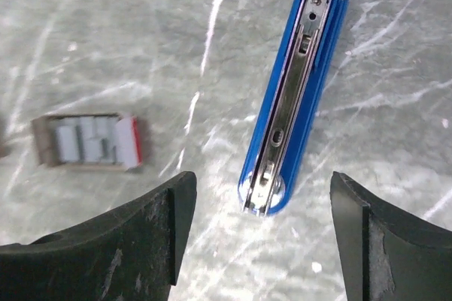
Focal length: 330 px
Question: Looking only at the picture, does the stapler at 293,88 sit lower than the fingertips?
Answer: no

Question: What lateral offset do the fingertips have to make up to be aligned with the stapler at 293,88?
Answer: 0.6 in to the right

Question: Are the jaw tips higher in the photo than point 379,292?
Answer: yes

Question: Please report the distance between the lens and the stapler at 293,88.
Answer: approx. 7.5 in

